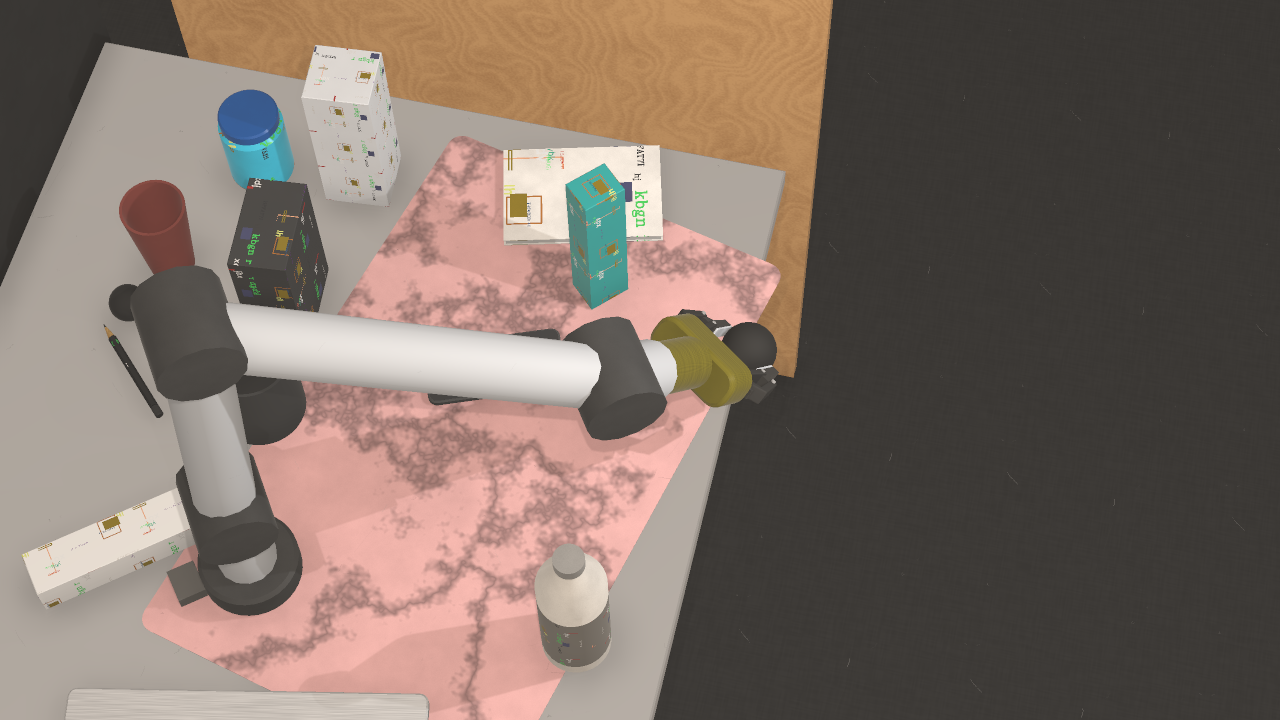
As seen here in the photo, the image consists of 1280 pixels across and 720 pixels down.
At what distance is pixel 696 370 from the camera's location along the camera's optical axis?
212.7 centimetres

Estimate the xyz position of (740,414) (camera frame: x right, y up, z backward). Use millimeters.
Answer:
(145, -79, -3270)

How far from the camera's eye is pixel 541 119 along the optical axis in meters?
2.862

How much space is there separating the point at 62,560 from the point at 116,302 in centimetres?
29.6

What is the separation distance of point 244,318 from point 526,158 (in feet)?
2.256

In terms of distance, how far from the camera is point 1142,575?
3142 mm

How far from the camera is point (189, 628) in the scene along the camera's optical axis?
2.241m

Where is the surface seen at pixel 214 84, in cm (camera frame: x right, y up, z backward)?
(-47.9, 31.0, -255.7)

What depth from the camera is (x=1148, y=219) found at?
3419mm

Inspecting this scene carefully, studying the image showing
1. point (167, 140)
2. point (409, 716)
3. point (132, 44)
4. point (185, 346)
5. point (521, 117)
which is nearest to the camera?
point (185, 346)

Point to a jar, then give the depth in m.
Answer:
[254,138], 2.396 m

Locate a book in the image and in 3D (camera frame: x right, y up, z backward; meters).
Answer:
[557,167], at (-0.090, 0.211, -2.485)

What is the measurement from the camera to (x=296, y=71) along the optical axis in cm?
289.8

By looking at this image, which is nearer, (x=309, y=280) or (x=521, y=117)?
(x=309, y=280)

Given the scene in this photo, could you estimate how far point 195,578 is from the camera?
2.251 metres

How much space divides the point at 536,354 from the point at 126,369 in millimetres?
604

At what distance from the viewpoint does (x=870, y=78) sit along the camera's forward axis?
11.645 ft

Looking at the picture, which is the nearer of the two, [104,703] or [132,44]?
[104,703]

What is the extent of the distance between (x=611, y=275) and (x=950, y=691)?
0.983m
